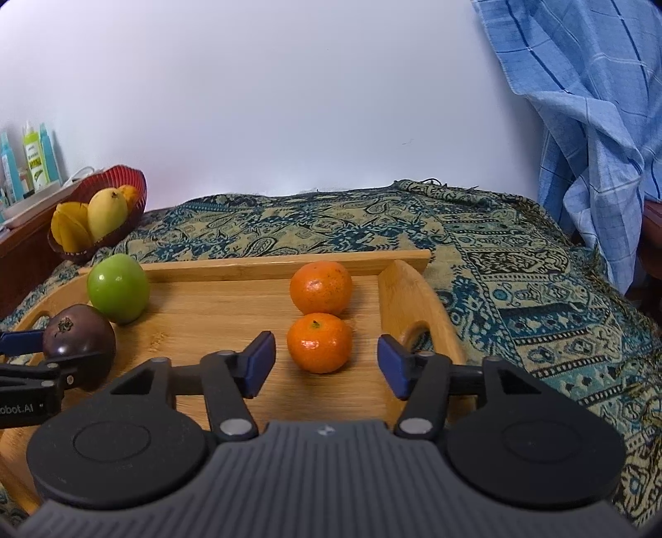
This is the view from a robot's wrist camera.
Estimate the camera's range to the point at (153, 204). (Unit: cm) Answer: 65.2 centimeters.
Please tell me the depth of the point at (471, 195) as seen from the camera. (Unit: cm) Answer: 40.2 centimeters.
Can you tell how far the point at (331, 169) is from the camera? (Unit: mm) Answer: 580 millimeters.
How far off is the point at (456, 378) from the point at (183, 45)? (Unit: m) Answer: 0.691 meters.
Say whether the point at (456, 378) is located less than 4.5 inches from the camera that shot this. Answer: Yes.
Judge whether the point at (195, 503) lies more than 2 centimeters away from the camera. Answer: Yes.
